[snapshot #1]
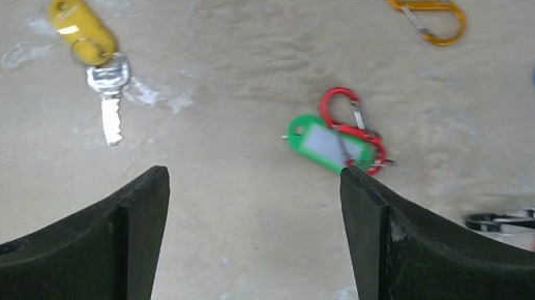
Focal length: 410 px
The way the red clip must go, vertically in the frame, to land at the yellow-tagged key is up.
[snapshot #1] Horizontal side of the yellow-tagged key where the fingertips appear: right
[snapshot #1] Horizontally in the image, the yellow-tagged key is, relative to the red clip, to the left.
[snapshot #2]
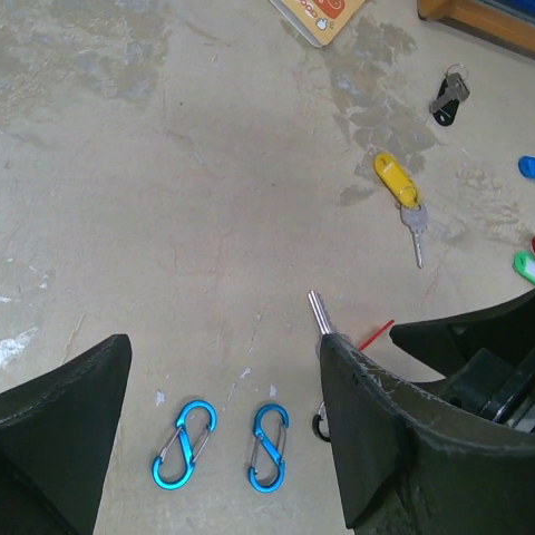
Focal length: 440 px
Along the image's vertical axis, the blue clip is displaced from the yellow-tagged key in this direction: down.
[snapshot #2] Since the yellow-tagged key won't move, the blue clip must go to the right in the image to meet it.
